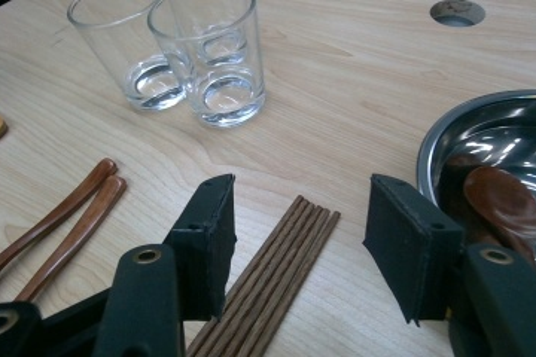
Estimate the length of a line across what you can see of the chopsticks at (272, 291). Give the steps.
Physical span ~ 3.3 cm
Edges: (244, 271), (290, 304)
Span in the image = sqrt((290 - 244)**2 + (304 - 271)**2) = 57 px
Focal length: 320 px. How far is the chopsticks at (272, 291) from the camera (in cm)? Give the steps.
Distance from the camera = focal length * physical span / span in the image = 320 * 3.3 / 57 = 18.5 cm
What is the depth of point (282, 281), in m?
0.185
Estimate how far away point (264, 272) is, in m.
0.189
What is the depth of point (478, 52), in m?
0.280
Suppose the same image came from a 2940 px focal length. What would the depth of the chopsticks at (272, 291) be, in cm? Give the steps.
Distance from the camera = focal length * physical span / span in the image = 2940 * 3.3 / 57 = 170.2 cm
